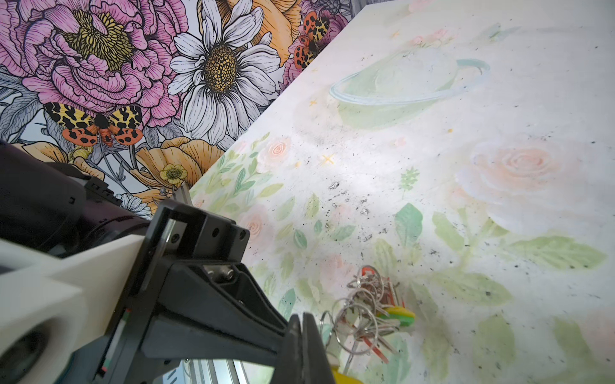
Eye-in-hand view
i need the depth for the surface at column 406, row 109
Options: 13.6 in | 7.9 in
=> 13.6 in
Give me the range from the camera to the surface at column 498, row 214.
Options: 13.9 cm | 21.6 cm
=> 21.6 cm
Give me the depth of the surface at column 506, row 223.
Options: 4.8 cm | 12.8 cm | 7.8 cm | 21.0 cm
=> 21.0 cm
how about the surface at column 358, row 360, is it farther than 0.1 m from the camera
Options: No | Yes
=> Yes
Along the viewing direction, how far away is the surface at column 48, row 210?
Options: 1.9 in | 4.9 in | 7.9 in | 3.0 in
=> 4.9 in
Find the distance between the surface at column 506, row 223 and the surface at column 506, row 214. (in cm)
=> 0.9 cm
